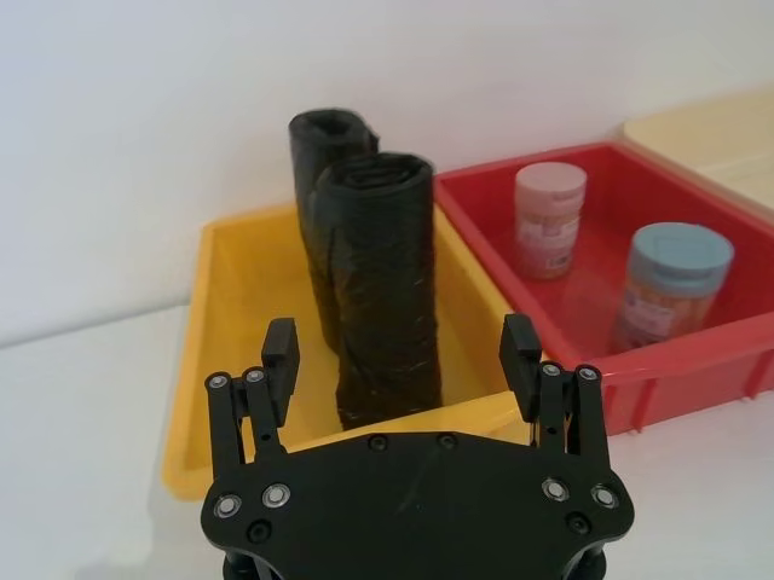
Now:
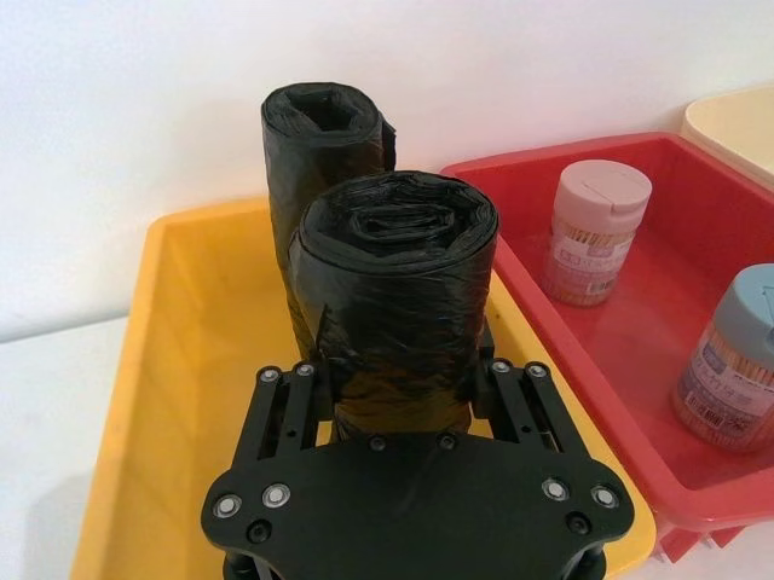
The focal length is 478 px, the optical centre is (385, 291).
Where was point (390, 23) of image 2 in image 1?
[377, 71]
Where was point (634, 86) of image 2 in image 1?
[577, 106]
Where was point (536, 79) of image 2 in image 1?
[495, 105]
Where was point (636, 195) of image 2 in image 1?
[573, 183]
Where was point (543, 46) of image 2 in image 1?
[497, 80]
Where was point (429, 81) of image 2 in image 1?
[411, 111]
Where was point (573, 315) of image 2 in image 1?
[539, 287]
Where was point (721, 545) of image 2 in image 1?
[640, 427]
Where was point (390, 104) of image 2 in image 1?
[382, 130]
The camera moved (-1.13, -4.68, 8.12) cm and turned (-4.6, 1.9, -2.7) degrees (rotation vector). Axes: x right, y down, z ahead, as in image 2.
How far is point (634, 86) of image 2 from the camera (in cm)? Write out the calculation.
In image 1: (577, 106)
Lens distortion: small
With the camera's turn undone = (577, 106) rotated by (4.6, -1.9, 2.7) degrees = (575, 72)
Disparity in x = 575 - 634 = -59 px
Pixels from centre = 575 - 385 = 190 px
Depth = (focal length × move right - pixels from centre × move ahead) / disparity = (478 × (-1.13) - 190 × 8.12) / (-59) = (-540.14 - 1542.8) / (-59) = -2082.94 / (-59) = 35.3 cm
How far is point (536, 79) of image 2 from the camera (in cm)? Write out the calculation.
In image 1: (495, 105)
Lens distortion: small
With the camera's turn undone = (495, 105) rotated by (4.6, -1.9, 2.7) degrees = (492, 66)
Disparity in x = 492 - 536 = -44 px
Pixels from centre = 492 - 385 = 107 px
Depth = (focal length × move right - pixels from centre × move ahead) / disparity = (478 × (-1.13) - 107 × 8.12) / (-44) = (-540.14 - 868.84) / (-44) = -1408.98 / (-44) = 32.0 cm
